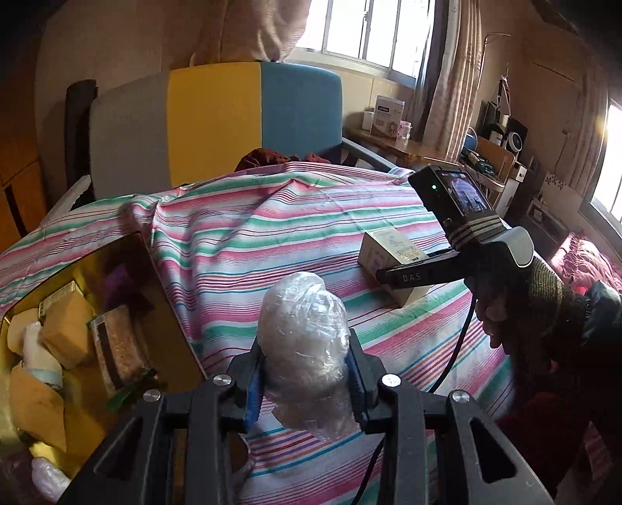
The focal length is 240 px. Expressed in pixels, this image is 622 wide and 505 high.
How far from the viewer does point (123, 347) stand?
0.160 meters

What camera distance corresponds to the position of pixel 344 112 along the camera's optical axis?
1.169 metres

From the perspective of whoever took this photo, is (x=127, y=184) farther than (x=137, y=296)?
Yes

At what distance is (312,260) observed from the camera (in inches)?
12.37

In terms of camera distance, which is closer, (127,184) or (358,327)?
(358,327)

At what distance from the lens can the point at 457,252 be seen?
6.57 inches

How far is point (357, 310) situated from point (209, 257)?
190mm

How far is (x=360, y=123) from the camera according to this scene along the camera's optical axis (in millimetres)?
1240

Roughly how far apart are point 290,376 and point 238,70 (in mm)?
1039

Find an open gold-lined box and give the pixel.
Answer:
(167, 307)

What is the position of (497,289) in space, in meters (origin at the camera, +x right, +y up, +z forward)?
(0.144, -0.014, 0.137)

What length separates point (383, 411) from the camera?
0.066 meters

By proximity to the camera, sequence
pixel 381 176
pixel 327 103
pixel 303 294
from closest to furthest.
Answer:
pixel 303 294 < pixel 381 176 < pixel 327 103

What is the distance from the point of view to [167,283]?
0.791ft

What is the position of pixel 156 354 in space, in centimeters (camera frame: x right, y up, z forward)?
(-14.3, -7.9, 18.6)

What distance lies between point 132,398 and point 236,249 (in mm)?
217

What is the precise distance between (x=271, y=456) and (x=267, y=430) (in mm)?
21

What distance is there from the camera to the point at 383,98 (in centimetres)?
96.6

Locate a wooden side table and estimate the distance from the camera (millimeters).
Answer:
(404, 148), 979 millimeters
